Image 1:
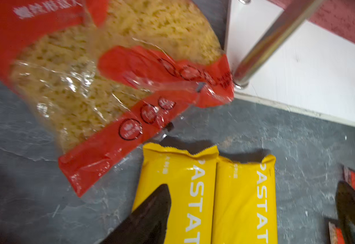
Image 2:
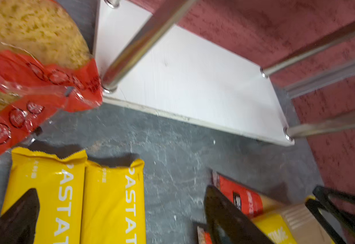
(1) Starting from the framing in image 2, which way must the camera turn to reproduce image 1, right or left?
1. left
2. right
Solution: 1. left
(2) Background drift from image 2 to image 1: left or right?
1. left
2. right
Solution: 2. right
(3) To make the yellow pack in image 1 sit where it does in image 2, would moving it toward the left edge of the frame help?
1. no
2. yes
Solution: 2. yes
